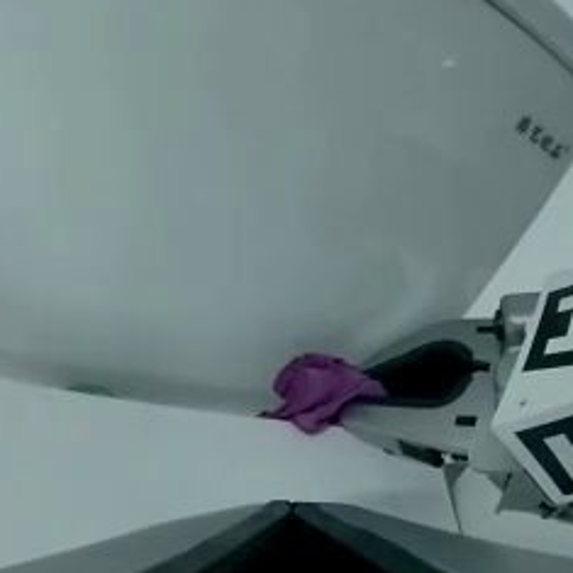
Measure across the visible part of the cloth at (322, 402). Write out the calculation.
Actual span ≈ 5.2 cm
Edge pixels: (310, 432), (341, 360)
Apparent span = √((341 − 310)² + (432 − 360)²) = 78 px
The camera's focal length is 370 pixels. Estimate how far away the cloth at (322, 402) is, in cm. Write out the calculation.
Depth = focal length × actual span ÷ apparent span = 370 × 5.2 ÷ 78 = 24.7 cm
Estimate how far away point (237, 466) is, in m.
0.215
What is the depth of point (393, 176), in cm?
18.4
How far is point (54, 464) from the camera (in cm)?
17.6
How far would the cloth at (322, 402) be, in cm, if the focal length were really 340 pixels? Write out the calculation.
Depth = focal length × actual span ÷ apparent span = 340 × 5.2 ÷ 78 = 22.7 cm
